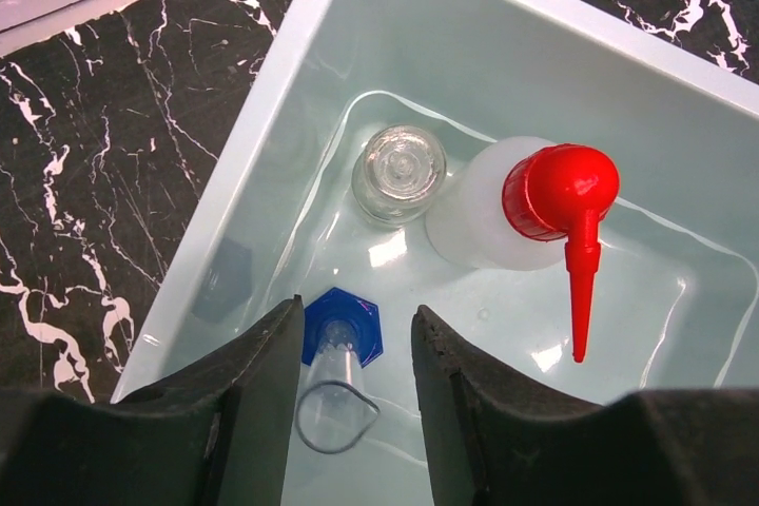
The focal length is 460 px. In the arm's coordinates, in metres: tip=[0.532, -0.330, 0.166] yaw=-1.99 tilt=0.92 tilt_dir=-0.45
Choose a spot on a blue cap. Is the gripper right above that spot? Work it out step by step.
Blue cap: pixel (341, 306)
Where the gripper would land: (347, 296)
Error right in the picture ≈ -0.004 m
Error up in the picture ≈ -0.006 m
Picture right, in the arm's axes = (cos(yaw), sin(yaw)) = (cos(-1.99), sin(-1.99)) = (-0.407, -0.913)
Picture up, in the arm's axes = (-sin(yaw), cos(yaw)) = (0.913, -0.407)
Move = error right × picture right + error up × picture up = -0.004 × (-0.407, -0.913) + (-0.006) × (0.913, -0.407) = (-0.004, 0.006) m
Target = tip + move = (0.532, -0.330) + (-0.004, 0.006) = (0.528, -0.324) m
Length of the move = √((-0.004)² + 0.006²) = 0.007 m
Lined up (within 0.02 m)? 0.007 < 0.02, so yes
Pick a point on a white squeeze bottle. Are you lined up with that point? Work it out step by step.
White squeeze bottle: pixel (517, 215)
Where the gripper would land: (347, 296)
Error right in the picture ≈ 0.060 m
Error up in the picture ≈ 0.034 m
Picture right, in the arm's axes = (cos(yaw), sin(yaw)) = (cos(-1.99), sin(-1.99)) = (-0.407, -0.913)
Picture up, in the arm's axes = (-sin(yaw), cos(yaw)) = (0.913, -0.407)
Move = error right × picture right + error up × picture up = 0.060 × (-0.407, -0.913) + 0.034 × (0.913, -0.407) = (0.007, -0.069) m
Target = tip + move = (0.532, -0.330) + (0.007, -0.069) = (0.539, -0.399) m
Length of the move = √(0.007² + (-0.069)²) = 0.069 m
Lined up (within 0.02 m)? 0.069 ≥ 0.02, so no
